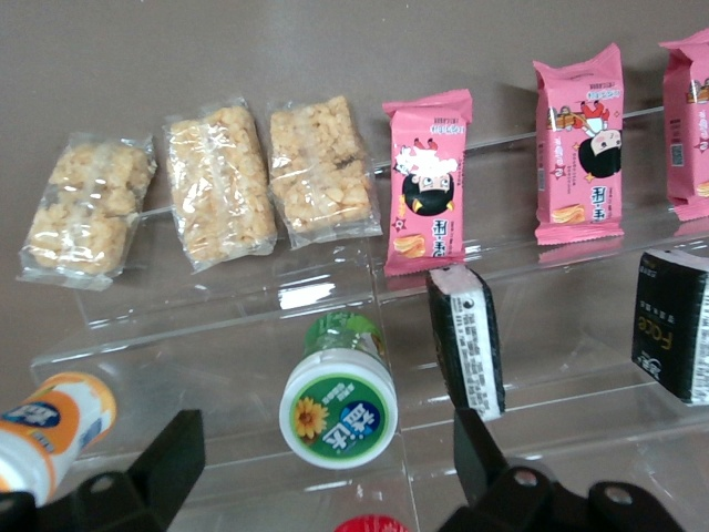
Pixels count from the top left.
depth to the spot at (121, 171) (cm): 31
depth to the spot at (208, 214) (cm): 31
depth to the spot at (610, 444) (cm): 36
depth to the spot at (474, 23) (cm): 32
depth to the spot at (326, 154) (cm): 30
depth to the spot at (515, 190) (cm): 34
